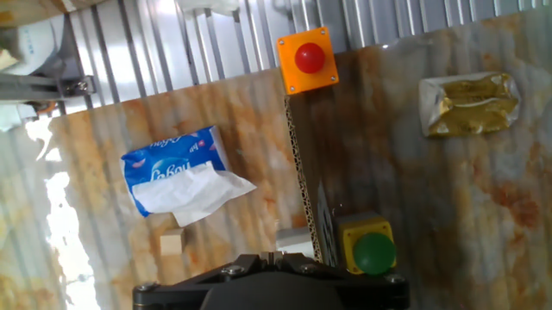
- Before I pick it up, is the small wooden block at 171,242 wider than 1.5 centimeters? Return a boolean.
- true
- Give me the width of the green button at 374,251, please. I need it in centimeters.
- 5.9 centimeters
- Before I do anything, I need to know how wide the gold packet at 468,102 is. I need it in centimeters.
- 8.9 centimeters
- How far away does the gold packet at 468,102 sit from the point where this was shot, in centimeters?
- 58.7 centimeters
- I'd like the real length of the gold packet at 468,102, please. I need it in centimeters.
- 14.9 centimeters
